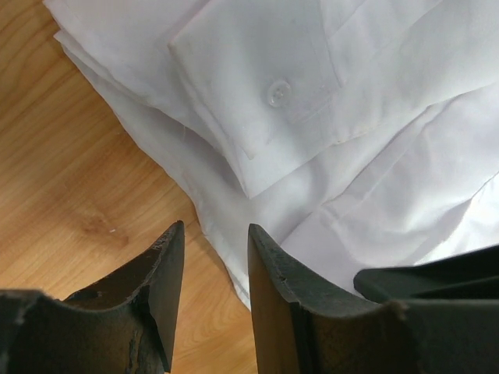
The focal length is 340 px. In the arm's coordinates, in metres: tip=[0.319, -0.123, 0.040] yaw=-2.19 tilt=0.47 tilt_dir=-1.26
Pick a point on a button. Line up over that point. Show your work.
Button: pixel (280, 89)
Spot straight below the gripper: (200, 197)
Gap right in the image ~ 0.029 m
Gap up in the image ~ 0.058 m
Image right, in the arm's axes = (cos(yaw), sin(yaw)) = (cos(-2.19), sin(-2.19)) = (-0.580, -0.814)
Image up, in the arm's axes = (-sin(yaw), cos(yaw)) = (0.814, -0.580)
Move = gap right * image right + gap up * image up = 0.029 * (-0.580, -0.814) + 0.058 * (0.814, -0.580) = (0.030, -0.057) m
Target = tip + move = (0.319, -0.123) + (0.030, -0.057) = (0.349, -0.180) m
Length of the move = sqrt(0.030**2 + (-0.057)**2) = 0.064 m
Lined up before moving (within 0.02 m)? 0.064 >= 0.02, so no
